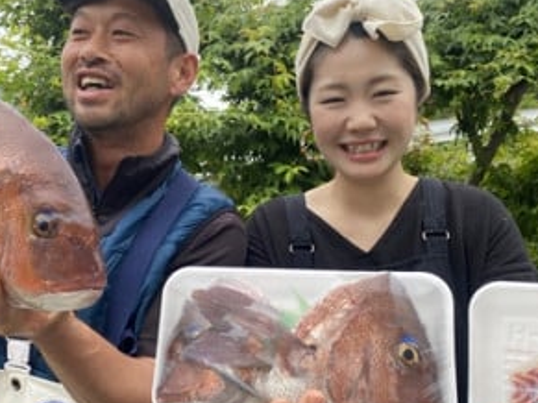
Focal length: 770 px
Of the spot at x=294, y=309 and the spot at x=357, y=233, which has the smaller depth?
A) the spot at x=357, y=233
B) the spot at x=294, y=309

B

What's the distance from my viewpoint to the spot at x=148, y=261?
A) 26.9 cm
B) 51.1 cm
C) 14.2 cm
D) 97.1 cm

D

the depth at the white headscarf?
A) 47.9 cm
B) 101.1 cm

B

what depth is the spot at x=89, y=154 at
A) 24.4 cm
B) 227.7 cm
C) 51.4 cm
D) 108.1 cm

D

